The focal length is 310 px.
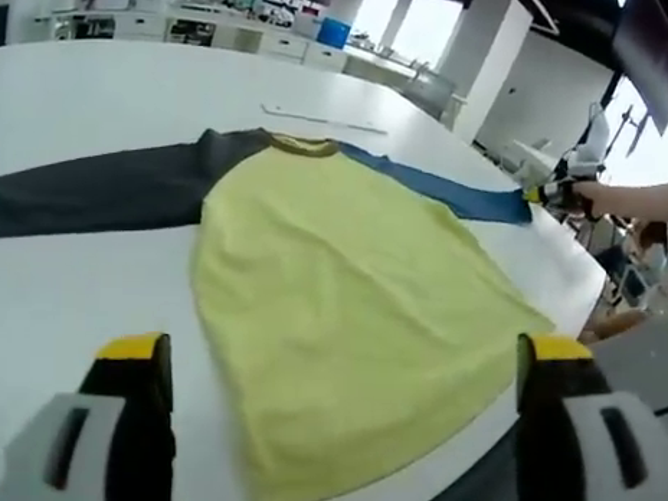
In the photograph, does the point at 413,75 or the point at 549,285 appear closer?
the point at 549,285

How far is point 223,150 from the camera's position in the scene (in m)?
0.339

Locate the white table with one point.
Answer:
(28, 305)

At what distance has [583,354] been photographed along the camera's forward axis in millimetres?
75

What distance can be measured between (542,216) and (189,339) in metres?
0.815

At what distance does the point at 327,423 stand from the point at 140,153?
1.094 ft

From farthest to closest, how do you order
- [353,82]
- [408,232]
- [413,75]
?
[413,75] → [353,82] → [408,232]

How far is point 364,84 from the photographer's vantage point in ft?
3.533

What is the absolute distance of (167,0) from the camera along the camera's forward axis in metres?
1.419

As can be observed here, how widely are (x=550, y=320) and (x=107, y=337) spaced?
1.558 ft

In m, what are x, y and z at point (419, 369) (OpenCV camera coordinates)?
(0.067, 0.096, 0.223)

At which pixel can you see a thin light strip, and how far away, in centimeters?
(323, 118), 57.8 centimeters

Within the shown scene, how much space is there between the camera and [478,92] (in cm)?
377.3

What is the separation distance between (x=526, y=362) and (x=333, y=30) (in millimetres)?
2951

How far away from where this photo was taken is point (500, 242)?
446 millimetres

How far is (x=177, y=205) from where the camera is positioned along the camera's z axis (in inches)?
10.00

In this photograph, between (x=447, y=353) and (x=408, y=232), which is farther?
(x=408, y=232)

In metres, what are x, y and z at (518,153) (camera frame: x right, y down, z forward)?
(1.529, -0.755, 2.069)

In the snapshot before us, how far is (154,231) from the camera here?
0.230 m
